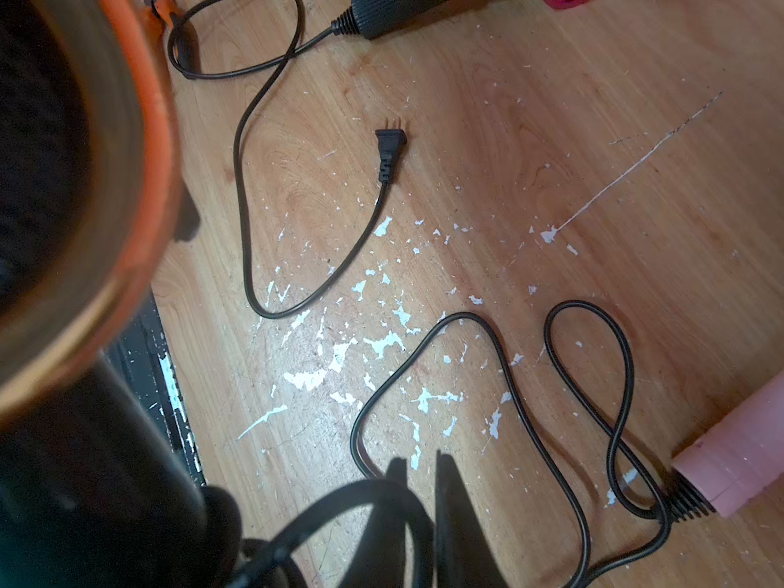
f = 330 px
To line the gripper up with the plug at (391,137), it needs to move 30 mm left.
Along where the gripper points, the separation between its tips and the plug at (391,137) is 254 mm.
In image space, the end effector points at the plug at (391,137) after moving up.
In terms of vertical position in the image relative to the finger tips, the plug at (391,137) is further up.
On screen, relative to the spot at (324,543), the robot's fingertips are higher.
